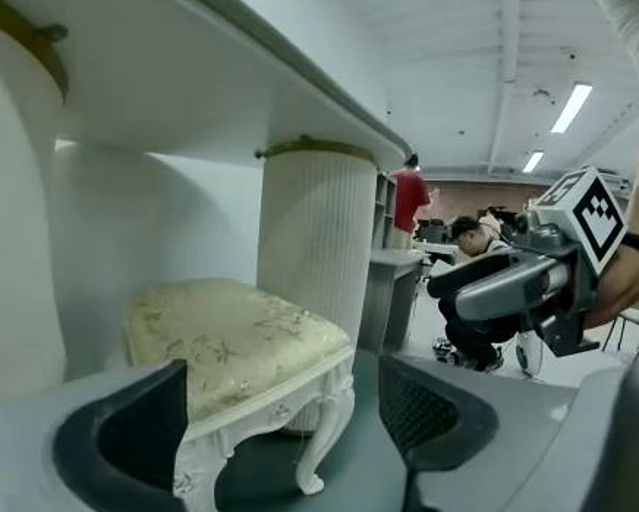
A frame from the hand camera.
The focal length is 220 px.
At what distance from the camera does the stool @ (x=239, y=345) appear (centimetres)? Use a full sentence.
Measured from the camera, the stool @ (x=239, y=345) is 21.3 centimetres away.
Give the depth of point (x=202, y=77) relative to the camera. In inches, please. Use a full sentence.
Looking through the camera, point (x=202, y=77) is about 7.7 inches away.
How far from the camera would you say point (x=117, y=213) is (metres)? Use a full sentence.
From where the picture was taken, point (x=117, y=213) is about 0.421 metres away.
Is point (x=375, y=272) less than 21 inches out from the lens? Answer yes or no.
No.
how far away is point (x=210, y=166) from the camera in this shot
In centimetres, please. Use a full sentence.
Along the camera's viewing axis, point (x=210, y=166) is 63.1 centimetres out.
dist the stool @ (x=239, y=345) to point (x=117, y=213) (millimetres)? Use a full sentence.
The straight-line distance between the stool @ (x=239, y=345) and point (x=117, y=213) is 521 millimetres.
